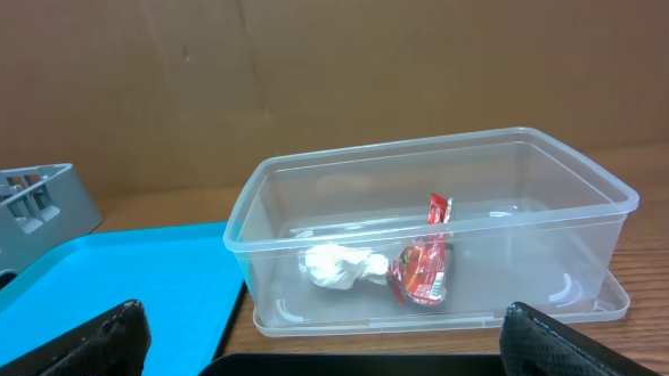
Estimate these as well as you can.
### How far does the camera sit from the spot at [630, 194]?
A: 0.27 meters B: 0.50 meters
A

### How far does the camera sit from the spot at [362, 19]?
A: 0.53 meters B: 1.93 meters C: 1.01 meters D: 3.69 meters
A

### How far does the camera sit from the spot at [211, 15]?
A: 0.27 meters B: 0.53 meters
B

### How far does the camera sit from the spot at [301, 228]?
A: 0.48 meters B: 1.00 meters
A

### How far does the camera sit from the spot at [515, 284]?
A: 0.15 meters B: 0.32 meters C: 1.37 meters D: 0.66 meters
B

### How far does the camera sit from the spot at [454, 34]?
A: 0.53 meters B: 0.29 meters
A

### Give the depth of the spot at [626, 33] relative to the camera.
A: 0.52 meters B: 0.24 meters C: 1.09 meters
A

